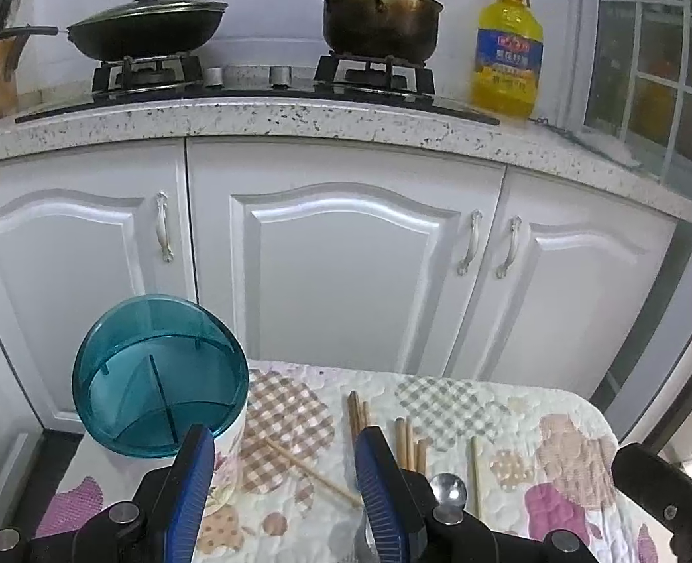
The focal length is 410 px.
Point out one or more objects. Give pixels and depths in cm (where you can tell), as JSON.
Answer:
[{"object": "teal see-through lid", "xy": [156, 378]}, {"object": "wok", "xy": [146, 27], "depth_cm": 55.0}, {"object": "oil bottle", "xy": [508, 54], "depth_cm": 80.8}, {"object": "white floral utensil holder", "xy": [223, 471]}, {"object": "speckled counter", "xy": [289, 120], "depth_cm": 46.1}, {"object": "quilted table cloth", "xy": [554, 478], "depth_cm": 33.9}]

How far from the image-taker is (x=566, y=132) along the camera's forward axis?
747mm

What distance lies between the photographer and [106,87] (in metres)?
0.660

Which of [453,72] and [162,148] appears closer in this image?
[162,148]

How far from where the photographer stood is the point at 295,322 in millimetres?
648

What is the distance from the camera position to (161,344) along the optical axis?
287 mm

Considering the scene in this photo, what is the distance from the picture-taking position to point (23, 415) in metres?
0.664

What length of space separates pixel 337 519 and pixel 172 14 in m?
0.771

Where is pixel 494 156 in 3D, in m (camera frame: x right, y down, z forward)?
(0.203, -0.171, 0.508)

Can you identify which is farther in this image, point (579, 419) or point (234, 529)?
point (579, 419)

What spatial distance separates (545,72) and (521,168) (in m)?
0.703

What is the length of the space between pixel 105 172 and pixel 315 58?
66.5cm

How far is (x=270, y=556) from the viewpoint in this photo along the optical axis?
9.78 inches

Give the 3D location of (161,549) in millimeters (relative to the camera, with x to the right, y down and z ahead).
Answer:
(-34, 51, 60)

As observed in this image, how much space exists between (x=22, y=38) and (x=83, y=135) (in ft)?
1.925

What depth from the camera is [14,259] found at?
0.516m

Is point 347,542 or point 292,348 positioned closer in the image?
point 347,542

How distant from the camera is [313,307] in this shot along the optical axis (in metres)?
0.636
